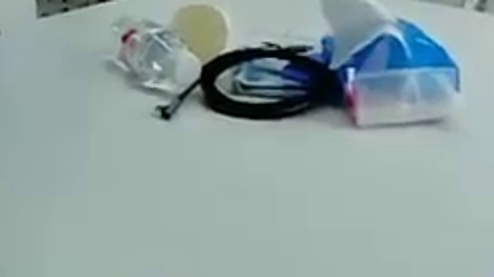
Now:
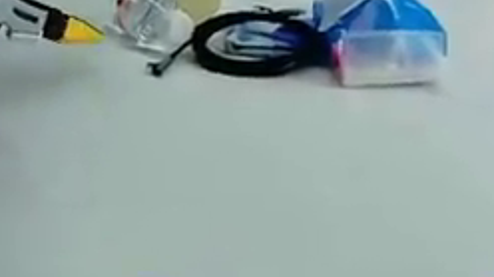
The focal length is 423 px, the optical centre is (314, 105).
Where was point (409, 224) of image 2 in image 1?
[430, 273]
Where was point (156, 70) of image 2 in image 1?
[165, 113]
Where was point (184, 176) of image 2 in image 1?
[202, 229]
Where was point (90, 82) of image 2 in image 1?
[99, 125]
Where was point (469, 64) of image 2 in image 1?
[478, 96]
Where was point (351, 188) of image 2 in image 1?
[371, 237]
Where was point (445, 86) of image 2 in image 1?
[458, 122]
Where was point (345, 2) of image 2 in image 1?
[356, 40]
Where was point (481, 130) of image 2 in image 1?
out of view
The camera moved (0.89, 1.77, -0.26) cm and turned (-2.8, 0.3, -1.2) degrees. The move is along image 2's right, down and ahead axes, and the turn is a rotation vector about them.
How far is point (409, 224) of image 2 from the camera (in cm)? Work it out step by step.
Match in image 1: (430, 273)
Lens distortion: too large to triangulate
Depth by eye ≈ 21.5 cm
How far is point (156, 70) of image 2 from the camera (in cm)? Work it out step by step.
Match in image 1: (165, 113)
Lens distortion: too large to triangulate
Depth by eye ≈ 36.1 cm
